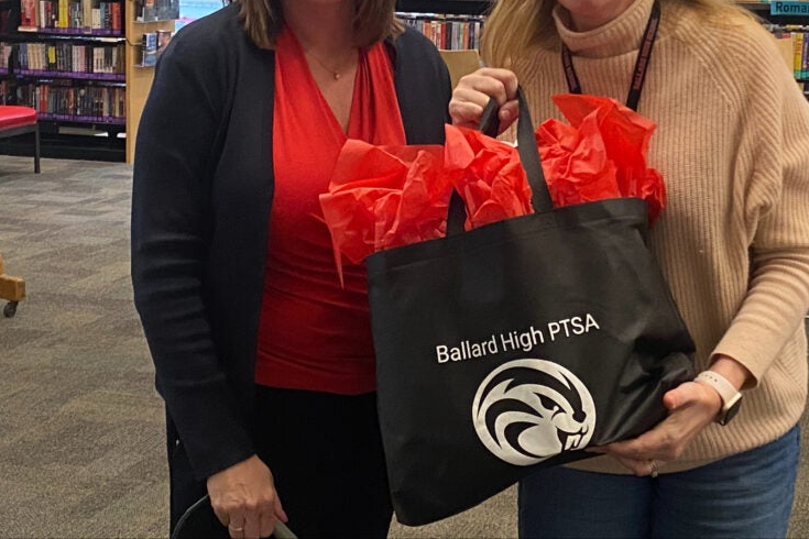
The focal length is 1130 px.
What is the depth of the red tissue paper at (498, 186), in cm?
116.0
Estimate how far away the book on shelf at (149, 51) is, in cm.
855.5
